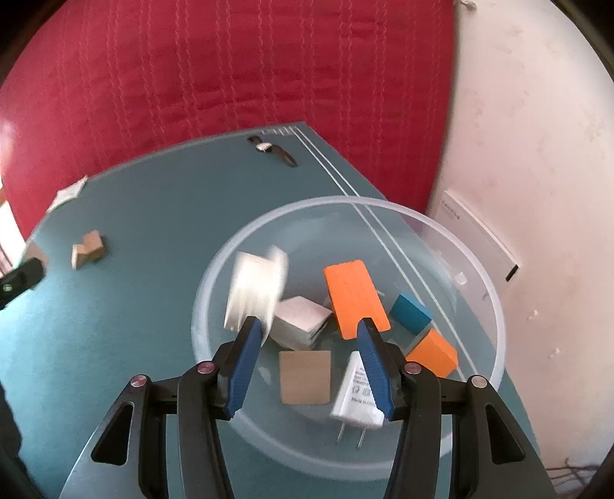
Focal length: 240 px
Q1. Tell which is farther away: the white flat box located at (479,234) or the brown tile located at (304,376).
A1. The white flat box.

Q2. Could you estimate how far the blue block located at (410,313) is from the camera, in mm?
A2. About 156 millimeters.

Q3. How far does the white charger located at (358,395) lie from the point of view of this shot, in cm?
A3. Approximately 11.6 centimeters.

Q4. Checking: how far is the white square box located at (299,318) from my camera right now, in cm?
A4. Maybe 14.6 centimeters.

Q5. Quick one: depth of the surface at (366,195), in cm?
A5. Around 29.3 centimeters.

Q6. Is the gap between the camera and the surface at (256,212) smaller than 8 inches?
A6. no

